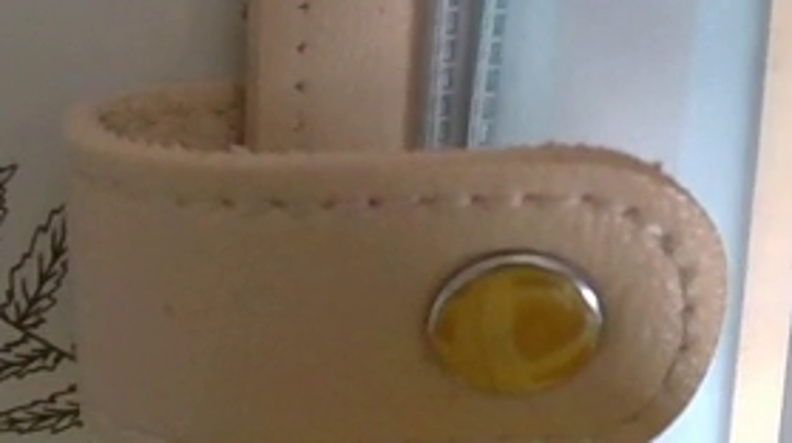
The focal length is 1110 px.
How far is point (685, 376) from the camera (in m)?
0.064
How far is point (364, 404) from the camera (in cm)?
6.3
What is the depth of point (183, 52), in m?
0.080
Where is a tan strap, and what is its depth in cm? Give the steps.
Position in the image: (256, 288)
Endpoints: (78, 286), (725, 286)
Size in the image = 725 − 78 = 647 px
True size ≈ 3.7 cm
Depth = focal length × true size ÷ size in the image = 1110 × 3.7 ÷ 647 = 6.3 cm
